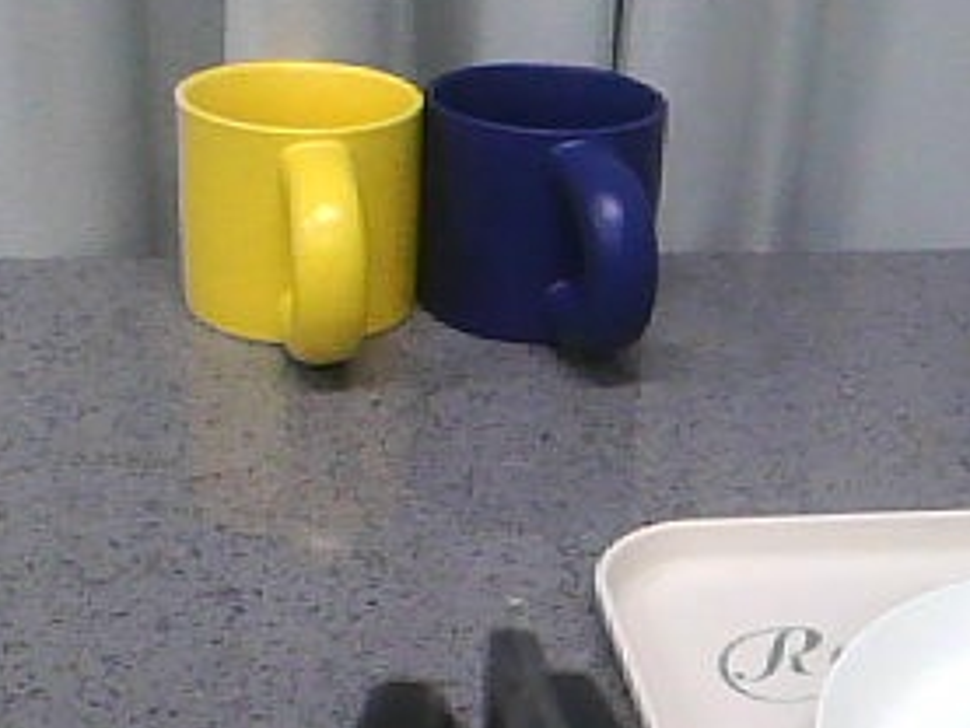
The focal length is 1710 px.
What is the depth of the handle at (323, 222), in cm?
57.3
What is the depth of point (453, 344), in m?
0.63
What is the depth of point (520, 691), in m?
0.12
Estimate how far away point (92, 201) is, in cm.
68.1
